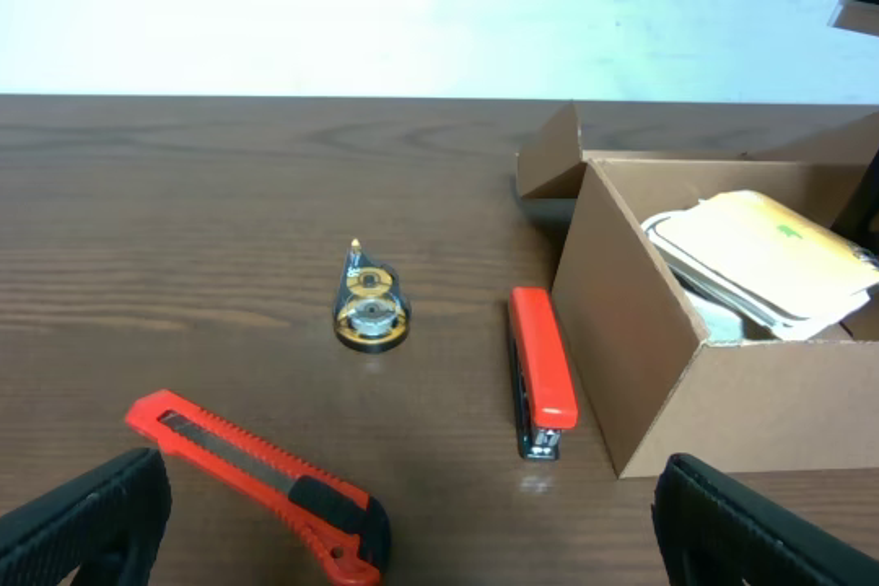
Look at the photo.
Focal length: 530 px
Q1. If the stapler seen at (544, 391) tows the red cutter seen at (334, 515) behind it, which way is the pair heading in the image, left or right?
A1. right

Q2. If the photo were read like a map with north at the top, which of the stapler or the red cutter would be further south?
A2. the red cutter

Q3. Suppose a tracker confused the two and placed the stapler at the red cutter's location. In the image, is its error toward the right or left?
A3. left

